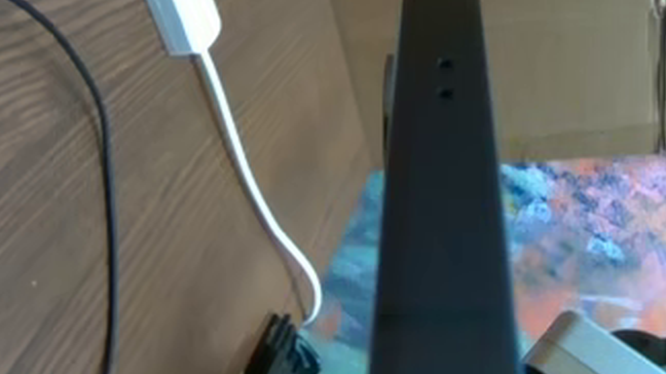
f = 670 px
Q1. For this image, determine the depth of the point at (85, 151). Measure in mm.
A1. 483 mm

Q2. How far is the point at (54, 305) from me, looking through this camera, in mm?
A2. 445 mm

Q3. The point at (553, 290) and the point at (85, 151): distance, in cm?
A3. 85.9 cm

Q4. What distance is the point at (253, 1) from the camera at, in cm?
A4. 72.6 cm

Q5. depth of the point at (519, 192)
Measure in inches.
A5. 40.9 in

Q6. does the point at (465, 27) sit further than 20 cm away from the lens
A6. No

